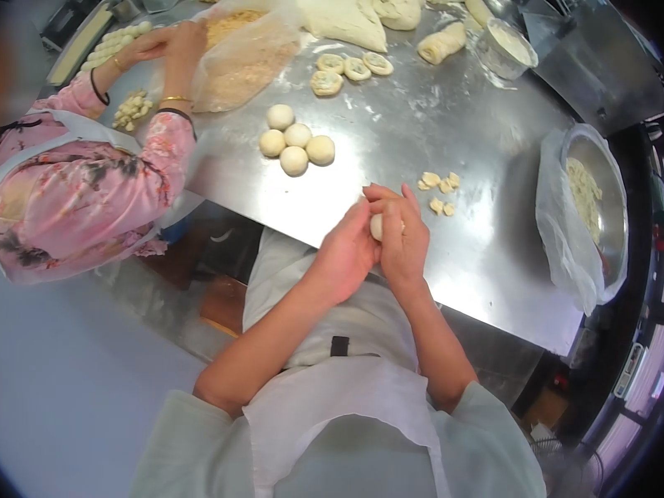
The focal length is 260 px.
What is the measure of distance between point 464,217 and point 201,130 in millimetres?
514

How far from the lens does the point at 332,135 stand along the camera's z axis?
1.338ft

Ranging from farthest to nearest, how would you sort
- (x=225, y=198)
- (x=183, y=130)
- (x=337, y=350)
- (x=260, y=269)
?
(x=260, y=269) > (x=225, y=198) > (x=337, y=350) > (x=183, y=130)

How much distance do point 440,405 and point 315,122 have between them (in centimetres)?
52.6

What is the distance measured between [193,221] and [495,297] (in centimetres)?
72.4

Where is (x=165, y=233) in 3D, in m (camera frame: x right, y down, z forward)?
(-0.383, -0.035, 0.500)

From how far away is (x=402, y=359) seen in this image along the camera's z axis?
1.301 ft

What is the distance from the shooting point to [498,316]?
421 mm

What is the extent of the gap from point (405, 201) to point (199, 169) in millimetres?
354

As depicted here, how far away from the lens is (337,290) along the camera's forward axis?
298 millimetres

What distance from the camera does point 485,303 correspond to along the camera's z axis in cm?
42.1

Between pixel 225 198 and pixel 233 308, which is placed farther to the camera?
pixel 233 308

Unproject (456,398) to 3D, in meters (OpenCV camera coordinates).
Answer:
(0.209, 0.246, 0.331)

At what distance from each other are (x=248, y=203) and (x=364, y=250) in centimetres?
20.7

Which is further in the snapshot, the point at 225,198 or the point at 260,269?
the point at 260,269

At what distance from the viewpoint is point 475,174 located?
1.377 feet

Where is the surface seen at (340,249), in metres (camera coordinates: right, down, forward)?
(0.010, 0.000, 0.292)

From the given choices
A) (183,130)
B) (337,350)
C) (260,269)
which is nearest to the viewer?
(183,130)

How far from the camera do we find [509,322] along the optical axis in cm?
42.3

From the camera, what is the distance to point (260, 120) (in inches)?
15.85

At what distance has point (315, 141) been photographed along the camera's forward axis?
378mm

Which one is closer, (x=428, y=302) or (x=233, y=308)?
(x=428, y=302)

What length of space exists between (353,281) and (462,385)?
0.260 metres
